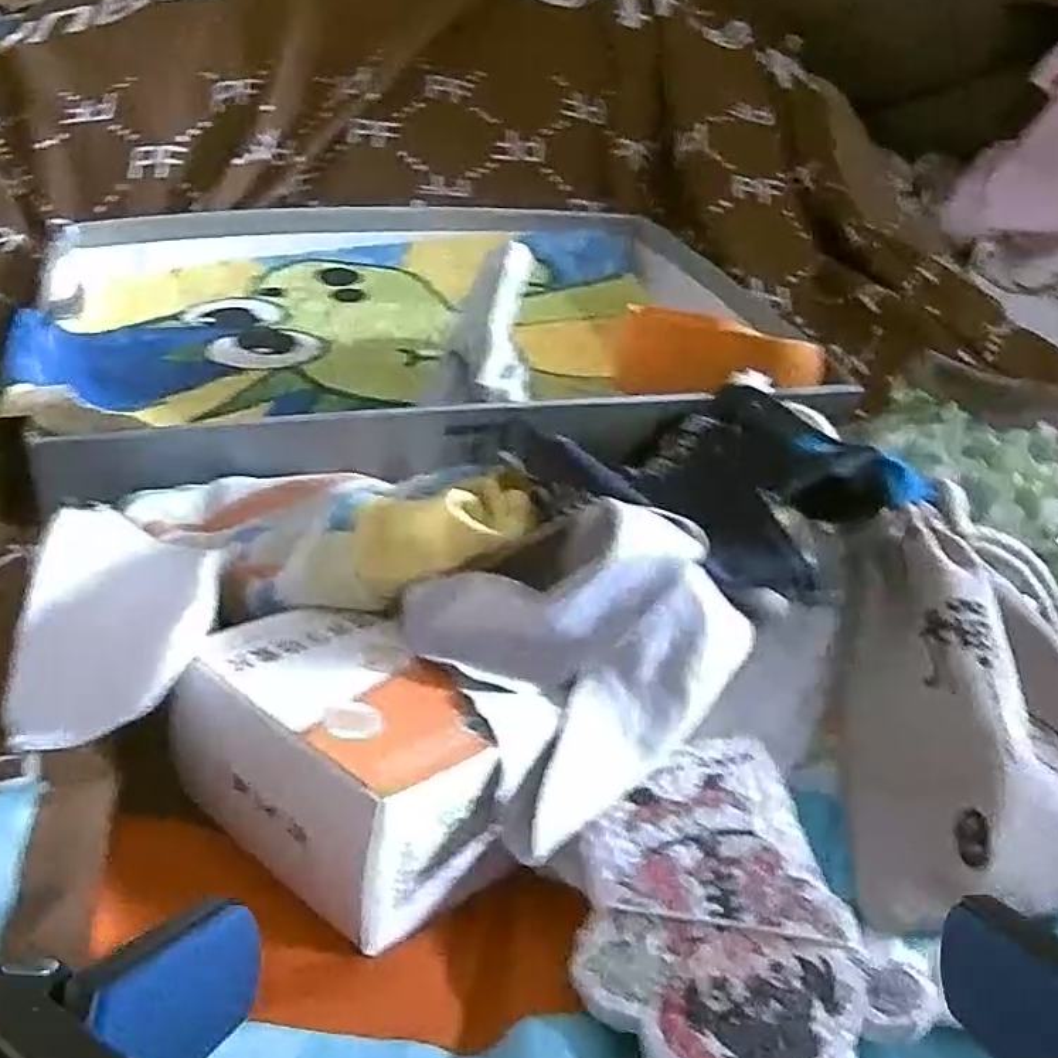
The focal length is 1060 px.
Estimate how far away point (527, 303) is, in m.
0.56
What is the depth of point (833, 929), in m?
0.23
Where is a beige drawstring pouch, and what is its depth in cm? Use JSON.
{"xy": [987, 724], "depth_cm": 25.5}
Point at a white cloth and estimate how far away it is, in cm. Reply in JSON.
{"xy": [604, 649], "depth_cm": 25.8}
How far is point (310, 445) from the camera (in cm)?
37.2
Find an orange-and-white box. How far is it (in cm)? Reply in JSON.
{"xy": [333, 776], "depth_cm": 21.6}
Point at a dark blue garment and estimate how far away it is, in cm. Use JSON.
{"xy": [758, 495], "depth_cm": 28.5}
